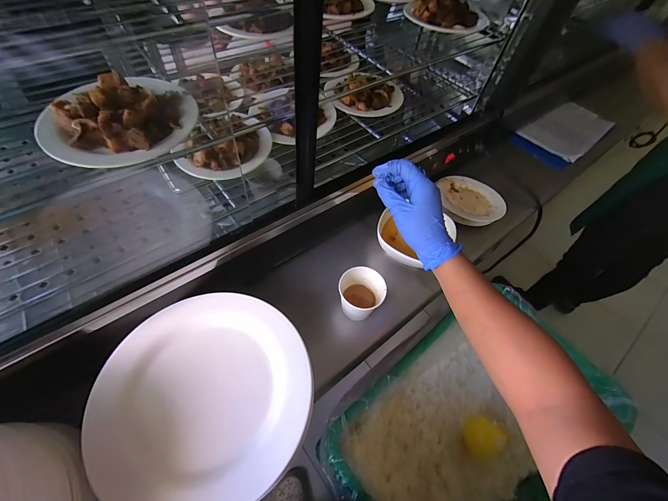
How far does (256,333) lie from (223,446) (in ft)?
0.420

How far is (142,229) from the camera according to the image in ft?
1.380

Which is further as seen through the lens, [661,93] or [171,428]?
[661,93]

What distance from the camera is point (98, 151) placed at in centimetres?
29.5

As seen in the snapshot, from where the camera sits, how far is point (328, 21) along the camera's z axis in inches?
20.57

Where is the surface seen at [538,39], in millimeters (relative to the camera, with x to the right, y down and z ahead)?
(365, -376, 529)

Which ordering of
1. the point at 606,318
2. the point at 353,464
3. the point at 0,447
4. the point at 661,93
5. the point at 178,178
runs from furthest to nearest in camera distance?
the point at 606,318, the point at 661,93, the point at 353,464, the point at 178,178, the point at 0,447

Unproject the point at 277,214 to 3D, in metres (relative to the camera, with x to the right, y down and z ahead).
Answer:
(-0.082, -0.052, 0.431)

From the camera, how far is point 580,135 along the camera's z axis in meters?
0.838

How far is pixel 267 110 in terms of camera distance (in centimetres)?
51.4

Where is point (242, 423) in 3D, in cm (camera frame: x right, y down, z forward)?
(-10.8, 20.3, 34.8)

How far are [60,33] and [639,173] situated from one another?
4.744 ft

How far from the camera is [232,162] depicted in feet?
1.436

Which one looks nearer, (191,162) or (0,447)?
(0,447)

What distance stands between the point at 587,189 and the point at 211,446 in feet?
6.366

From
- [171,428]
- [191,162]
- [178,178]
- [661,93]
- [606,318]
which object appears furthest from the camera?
[606,318]

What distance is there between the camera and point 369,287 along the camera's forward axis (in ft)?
1.580

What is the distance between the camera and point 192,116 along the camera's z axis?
32.3 cm

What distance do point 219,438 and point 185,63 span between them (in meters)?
0.636

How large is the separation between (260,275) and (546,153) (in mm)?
788

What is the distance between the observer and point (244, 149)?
1.441 ft

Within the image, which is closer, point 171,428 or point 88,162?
point 88,162

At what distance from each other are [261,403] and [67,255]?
1.052 ft
